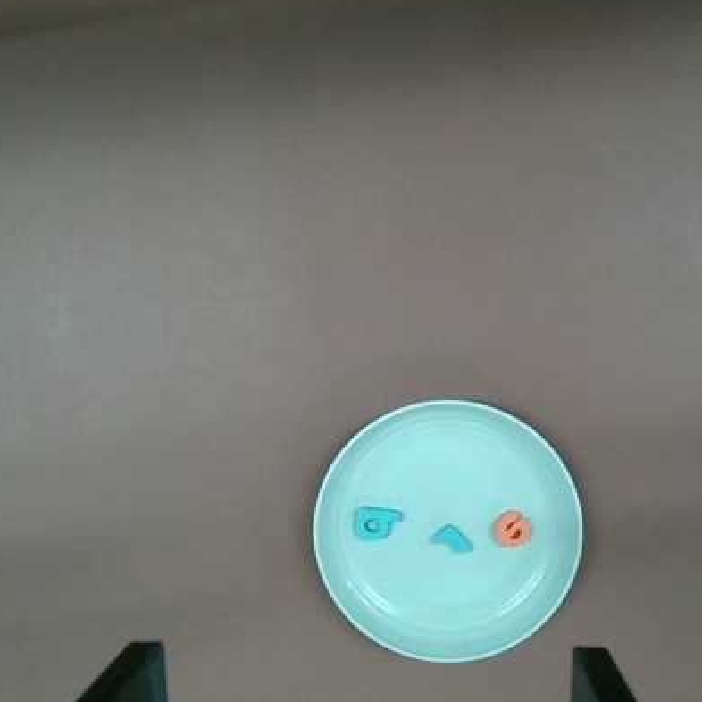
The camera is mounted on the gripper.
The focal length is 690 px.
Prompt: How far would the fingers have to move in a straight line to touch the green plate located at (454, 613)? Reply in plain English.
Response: Looks like 38.9 centimetres.

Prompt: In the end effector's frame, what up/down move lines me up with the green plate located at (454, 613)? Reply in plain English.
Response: You'd move 14.1 centimetres down.

